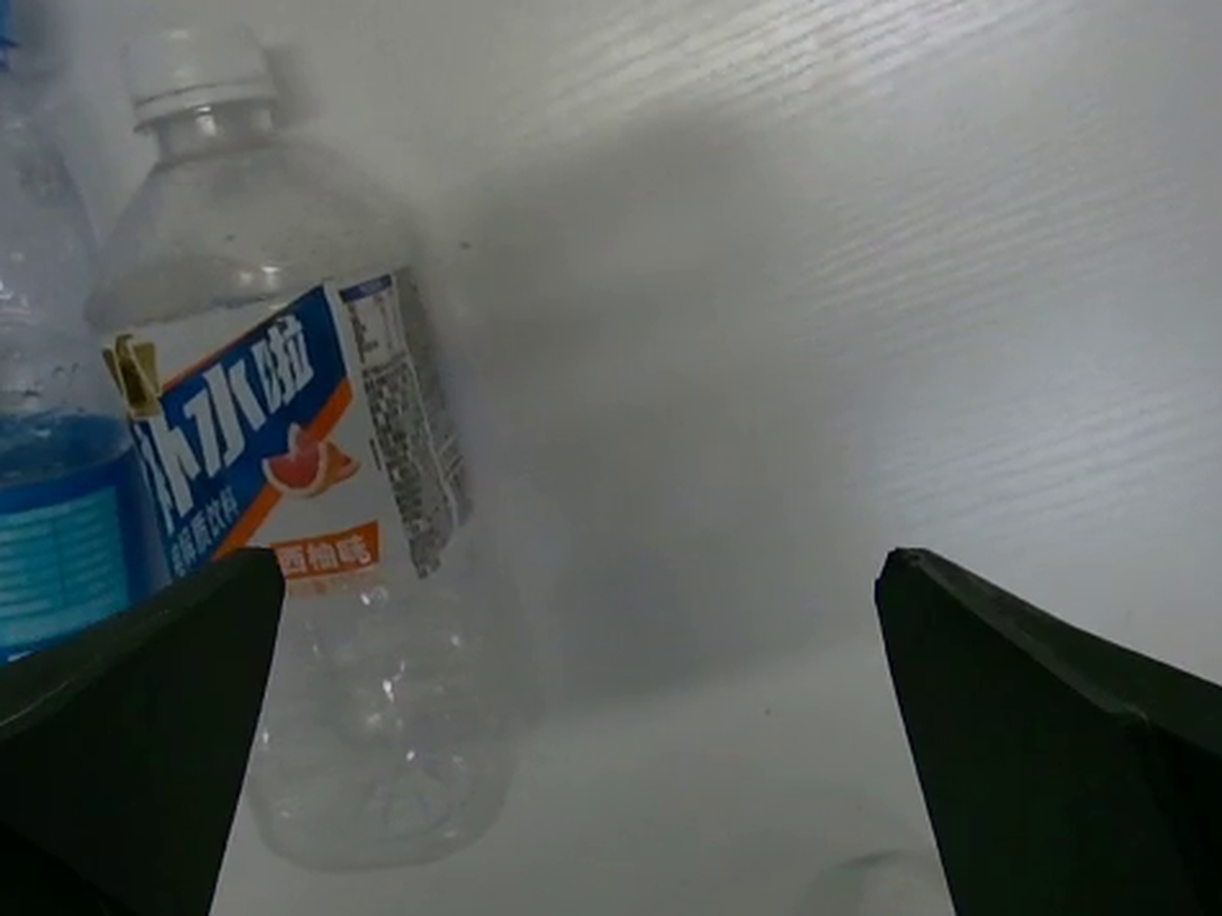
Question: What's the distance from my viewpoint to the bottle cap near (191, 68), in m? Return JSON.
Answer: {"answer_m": 0.210}

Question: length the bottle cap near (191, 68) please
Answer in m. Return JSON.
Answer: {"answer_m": 0.029}

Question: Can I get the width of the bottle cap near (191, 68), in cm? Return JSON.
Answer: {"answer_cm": 1.6}

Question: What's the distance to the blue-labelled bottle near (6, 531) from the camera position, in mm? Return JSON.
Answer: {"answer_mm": 229}

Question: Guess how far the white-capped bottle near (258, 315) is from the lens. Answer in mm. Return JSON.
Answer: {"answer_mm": 204}

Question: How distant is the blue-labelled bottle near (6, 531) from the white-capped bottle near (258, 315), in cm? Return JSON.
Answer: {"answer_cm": 8.5}

